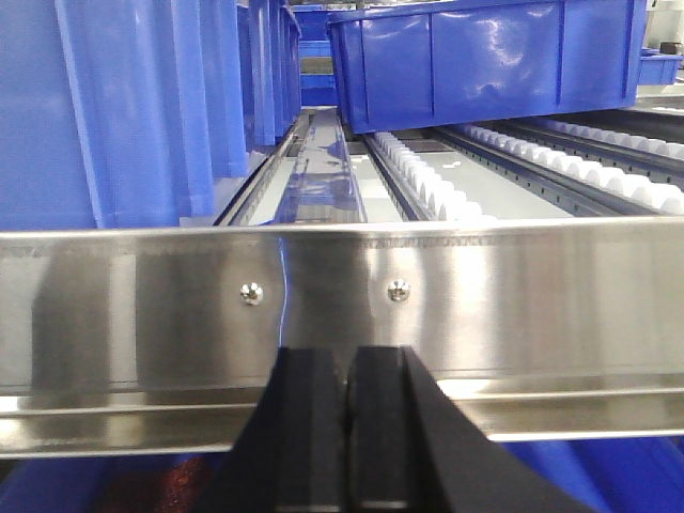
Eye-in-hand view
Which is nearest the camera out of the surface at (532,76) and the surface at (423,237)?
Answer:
the surface at (423,237)
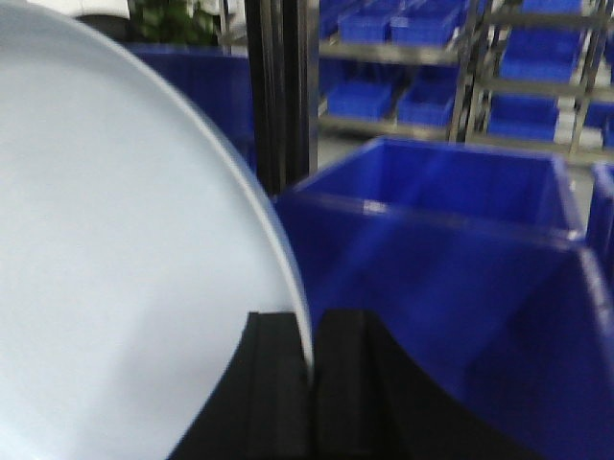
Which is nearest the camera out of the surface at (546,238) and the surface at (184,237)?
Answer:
the surface at (184,237)
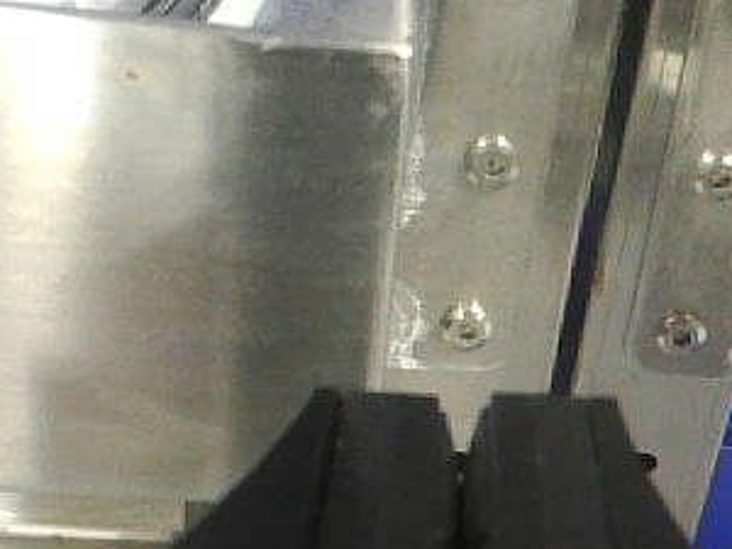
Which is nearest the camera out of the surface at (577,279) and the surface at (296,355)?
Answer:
the surface at (296,355)
